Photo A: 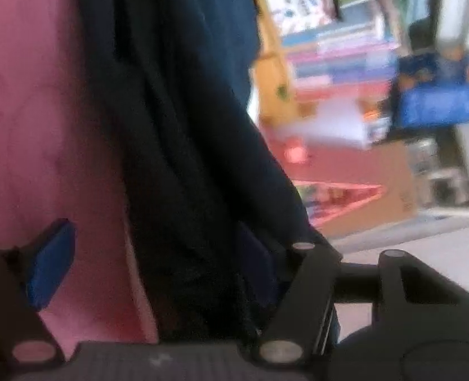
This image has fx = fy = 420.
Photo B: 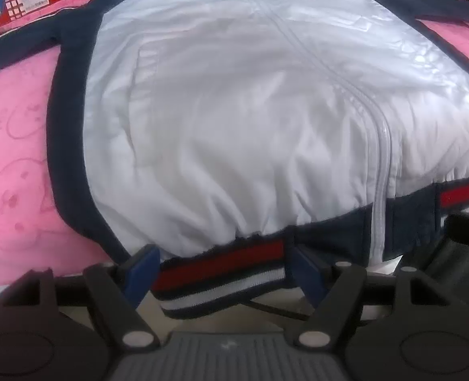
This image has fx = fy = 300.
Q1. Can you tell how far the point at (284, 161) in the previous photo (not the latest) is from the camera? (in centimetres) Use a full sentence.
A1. The scene depth at the point at (284, 161) in the previous photo (not the latest) is 79.9cm.

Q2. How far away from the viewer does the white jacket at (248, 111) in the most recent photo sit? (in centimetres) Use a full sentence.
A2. The range from the camera to the white jacket at (248, 111) in the most recent photo is 16.8cm.

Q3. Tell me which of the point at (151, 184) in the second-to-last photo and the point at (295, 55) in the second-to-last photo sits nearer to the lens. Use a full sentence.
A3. Comparing the point at (151, 184) in the second-to-last photo and the point at (295, 55) in the second-to-last photo, the smaller distance from the camera belongs to the point at (151, 184) in the second-to-last photo.

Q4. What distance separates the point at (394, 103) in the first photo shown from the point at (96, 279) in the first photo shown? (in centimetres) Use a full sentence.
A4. From the point at (394, 103) in the first photo shown to the point at (96, 279) in the first photo shown it is 82.3cm.

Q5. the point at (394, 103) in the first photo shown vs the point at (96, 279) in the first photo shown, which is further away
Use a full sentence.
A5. Of the point at (394, 103) in the first photo shown and the point at (96, 279) in the first photo shown, the more distant from the viewpoint is the point at (394, 103) in the first photo shown.

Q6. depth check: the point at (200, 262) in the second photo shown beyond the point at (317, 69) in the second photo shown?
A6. no

